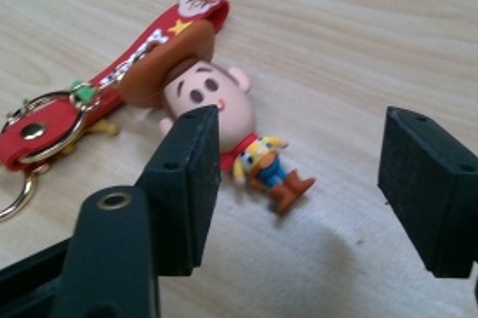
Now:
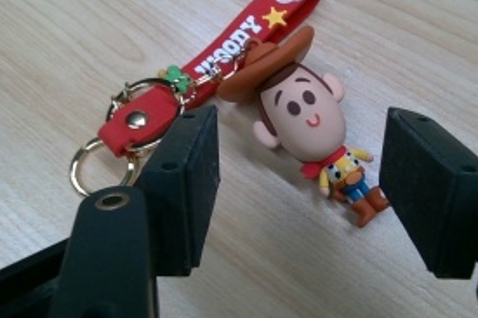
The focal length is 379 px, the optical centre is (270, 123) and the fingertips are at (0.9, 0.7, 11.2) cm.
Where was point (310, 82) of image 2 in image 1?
[211, 72]
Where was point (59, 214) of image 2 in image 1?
out of view
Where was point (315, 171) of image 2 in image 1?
[228, 161]
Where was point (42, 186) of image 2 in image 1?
out of view
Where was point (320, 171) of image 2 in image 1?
[234, 161]
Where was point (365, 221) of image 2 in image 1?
[285, 207]
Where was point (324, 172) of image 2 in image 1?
[237, 162]
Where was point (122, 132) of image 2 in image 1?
[16, 144]
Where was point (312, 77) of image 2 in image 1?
[214, 68]
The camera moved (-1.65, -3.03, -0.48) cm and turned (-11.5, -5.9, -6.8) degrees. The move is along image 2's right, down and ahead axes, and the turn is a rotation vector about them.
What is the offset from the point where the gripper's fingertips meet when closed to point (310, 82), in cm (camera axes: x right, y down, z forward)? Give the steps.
Same point in image 1: (211, 72)
Lens distortion: small
Corrected for the turn = (211, 72) rotated by (11.5, 5.9, 6.8) degrees = (260, -12)
Parallax in y = -12 - 82 = -94 px
Pixels from centre = -12 - 123 = -135 px
Depth = (focal length · move down - pixels from centre · move ahead) / parallax = (379 · (-3.03) - (-135) · (-0.48)) / (-94) = (-1148.37 - 64.8) / (-94) = -1213.17 / (-94) = 12.9 cm
Right of the camera = (x - centre x) · depth / focal length = (310 - 270) · 12.9 / 379 = 1.4 cm
Down from the camera = (y - centre y) · depth / focal length = (82 - 123) · 12.9 / 379 = -1.4 cm
From the fingertips = (right, down, depth) - fingertips = (1.4, -1.4, 12.9) - (0.9, 0.7, 11.2) = (0.5, -2.1, 1.7) cm
Would the fingertips close on that exact spot? no
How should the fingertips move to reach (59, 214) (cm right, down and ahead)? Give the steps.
Same point in image 1: out of view, so can't triangulate
Estimated depth ≈ 13.0 cm
Right of the camera = (x - centre x) · depth / focal length = (59 - 270) · 13.0 / 379 = -7.2 cm
Down from the camera = (y - centre y) · depth / focal length = (214 - 123) · 13.0 / 379 = 3.1 cm
From the fingertips = (right, down, depth) - fingertips = (-7.2, 3.1, 13.0) - (0.9, 0.7, 11.2) = (-8.1, 2.4, 1.8) cm
Would the fingertips close on that exact spot? no
